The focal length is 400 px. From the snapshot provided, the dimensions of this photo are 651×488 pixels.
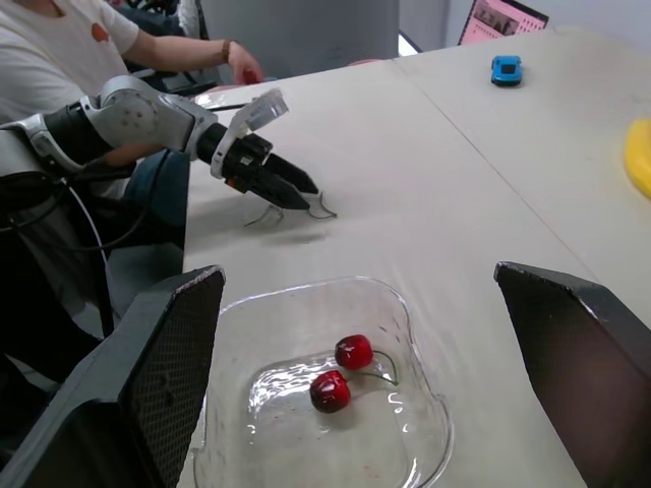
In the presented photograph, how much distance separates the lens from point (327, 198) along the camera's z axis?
486mm

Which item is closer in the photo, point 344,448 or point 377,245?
point 344,448

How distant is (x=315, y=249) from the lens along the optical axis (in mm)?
430

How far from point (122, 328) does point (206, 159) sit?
0.405 metres

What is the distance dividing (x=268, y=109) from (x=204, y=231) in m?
0.161

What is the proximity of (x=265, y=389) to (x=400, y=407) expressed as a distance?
10.9cm

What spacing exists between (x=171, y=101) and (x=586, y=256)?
44.8 cm

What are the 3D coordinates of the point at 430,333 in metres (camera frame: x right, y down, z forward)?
(0.089, 0.078, 0.340)

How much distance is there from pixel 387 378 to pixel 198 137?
31.6 centimetres

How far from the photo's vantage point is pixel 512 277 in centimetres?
9.6

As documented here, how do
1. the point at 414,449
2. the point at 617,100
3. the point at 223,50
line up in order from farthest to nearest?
the point at 223,50 → the point at 617,100 → the point at 414,449

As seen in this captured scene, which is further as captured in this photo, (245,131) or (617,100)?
(617,100)

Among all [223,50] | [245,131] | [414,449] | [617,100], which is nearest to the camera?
[414,449]

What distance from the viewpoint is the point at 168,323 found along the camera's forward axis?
0.226 feet

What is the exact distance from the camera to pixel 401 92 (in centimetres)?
66.4

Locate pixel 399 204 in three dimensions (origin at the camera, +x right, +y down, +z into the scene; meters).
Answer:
(0.084, -0.045, 0.464)

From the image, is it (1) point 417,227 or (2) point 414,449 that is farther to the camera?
(1) point 417,227

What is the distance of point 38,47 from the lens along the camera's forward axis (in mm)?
738

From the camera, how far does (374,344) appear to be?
0.339m

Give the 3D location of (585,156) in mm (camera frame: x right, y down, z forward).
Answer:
(318, -107, 485)

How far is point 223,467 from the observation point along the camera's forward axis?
0.947 ft

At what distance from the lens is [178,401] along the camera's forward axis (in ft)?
0.233

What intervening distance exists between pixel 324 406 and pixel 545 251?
0.261m
